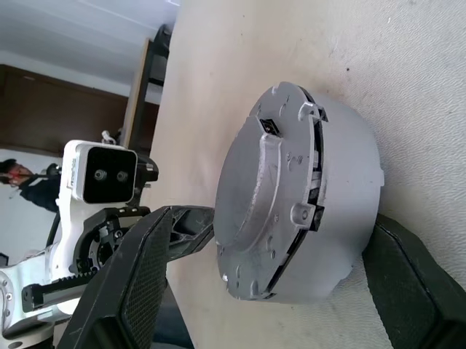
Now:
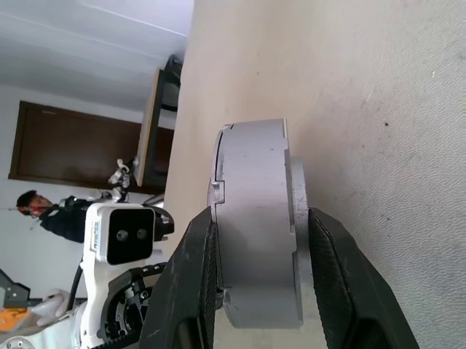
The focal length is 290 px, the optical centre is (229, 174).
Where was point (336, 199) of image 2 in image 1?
hidden
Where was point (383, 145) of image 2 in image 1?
[343, 88]
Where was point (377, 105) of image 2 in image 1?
[342, 52]
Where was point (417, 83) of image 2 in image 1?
[375, 29]
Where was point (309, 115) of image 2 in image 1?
[285, 69]
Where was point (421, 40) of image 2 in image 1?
out of view
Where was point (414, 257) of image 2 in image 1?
hidden
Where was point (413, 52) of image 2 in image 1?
[375, 1]
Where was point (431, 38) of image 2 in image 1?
out of view
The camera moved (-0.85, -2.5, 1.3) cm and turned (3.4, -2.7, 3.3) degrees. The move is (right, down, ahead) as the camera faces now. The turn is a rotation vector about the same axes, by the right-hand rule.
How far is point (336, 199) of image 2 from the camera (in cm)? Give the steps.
Match in image 1: hidden, so can't triangulate
Depth ~ 15.7 cm
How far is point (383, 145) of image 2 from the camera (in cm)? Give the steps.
Match in image 1: (343, 88)
Lens distortion: small
Corrected for the turn = (343, 88) rotated by (-3.4, 2.7, -3.3) degrees = (352, 98)
Shift in y = 98 - 145 = -47 px
Pixels from centre = 98 - 174 = -76 px
Depth = (focal length * move down - pixels from centre * move ahead) / shift = (290 * (-2.5) - (-76) * 1.3) / (-47) = (-725 - (-98.8)) / (-47) = -626.2 / (-47) = 13.3 cm
